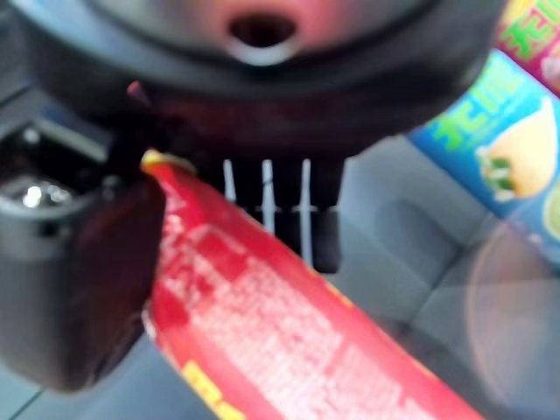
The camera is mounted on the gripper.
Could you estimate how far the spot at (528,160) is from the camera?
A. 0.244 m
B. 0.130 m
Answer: B
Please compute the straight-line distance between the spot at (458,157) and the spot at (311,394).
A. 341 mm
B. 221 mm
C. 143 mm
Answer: C
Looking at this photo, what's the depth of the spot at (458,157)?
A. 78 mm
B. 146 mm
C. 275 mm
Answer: B
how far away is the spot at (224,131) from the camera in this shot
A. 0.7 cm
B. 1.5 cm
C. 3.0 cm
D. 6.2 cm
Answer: D
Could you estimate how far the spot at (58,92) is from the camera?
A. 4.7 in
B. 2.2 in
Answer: B
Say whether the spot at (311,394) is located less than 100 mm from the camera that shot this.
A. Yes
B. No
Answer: A
